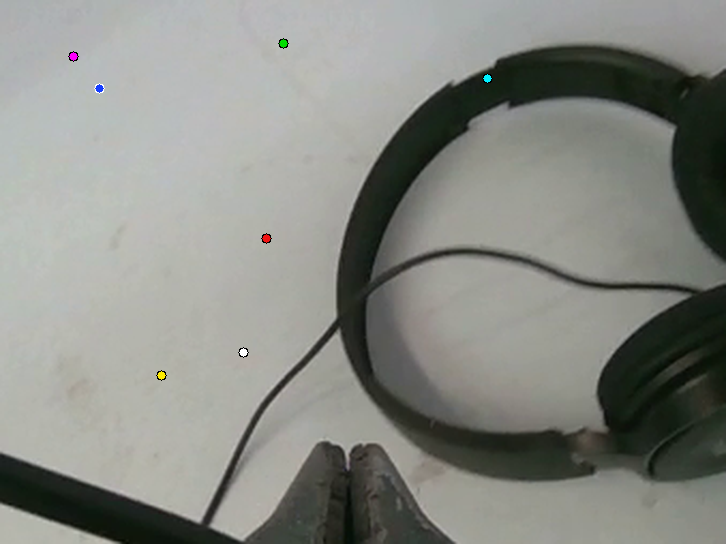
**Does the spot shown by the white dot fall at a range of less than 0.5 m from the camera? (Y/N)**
Y

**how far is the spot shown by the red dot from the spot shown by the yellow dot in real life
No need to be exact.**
0.07 m

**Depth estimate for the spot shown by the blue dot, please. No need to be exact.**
0.44 m

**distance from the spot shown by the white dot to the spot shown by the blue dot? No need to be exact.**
0.17 m

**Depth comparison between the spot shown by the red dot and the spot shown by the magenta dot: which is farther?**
the spot shown by the magenta dot

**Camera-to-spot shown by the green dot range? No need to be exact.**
0.43 m

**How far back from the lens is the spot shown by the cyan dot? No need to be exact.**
0.36 m

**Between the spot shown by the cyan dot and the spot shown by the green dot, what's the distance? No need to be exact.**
0.11 m

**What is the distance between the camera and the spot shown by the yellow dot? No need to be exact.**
0.35 m

